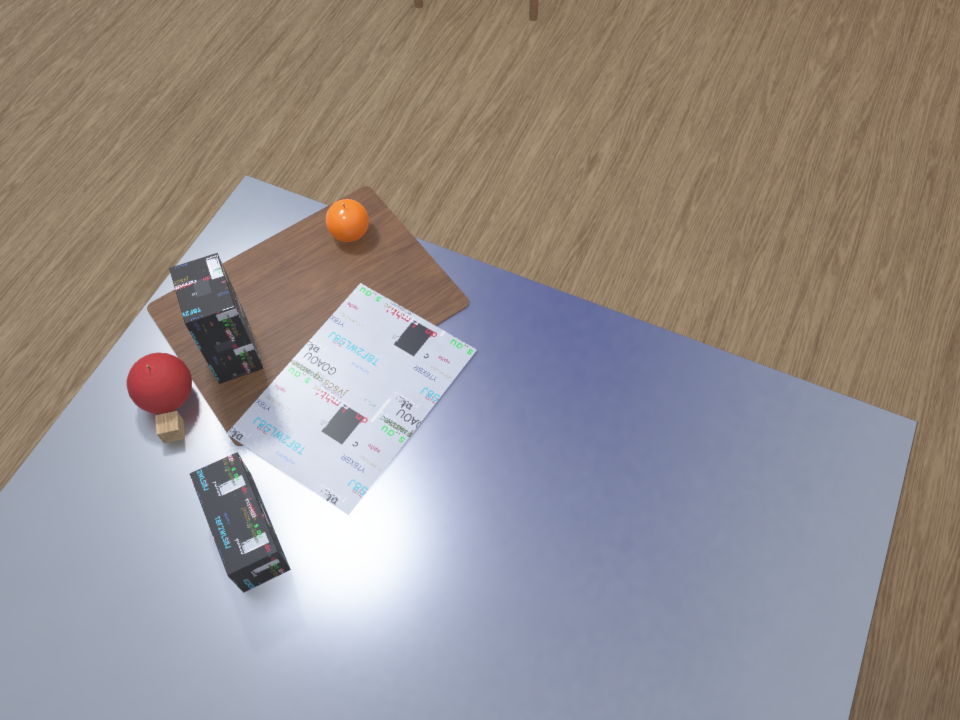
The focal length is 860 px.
Query: Range to the box at (215, 318)? Reply in plain English.
Result: Roughly 1.084 m.
Query: distance from the box at (215, 318) to the cube at (170, 427)? Reply in plain English.
Result: 0.174 m
Query: Distance, the point at (255, 580) to the point at (372, 357)? Reply in plain English.
Result: Around 0.346 m, point to point.
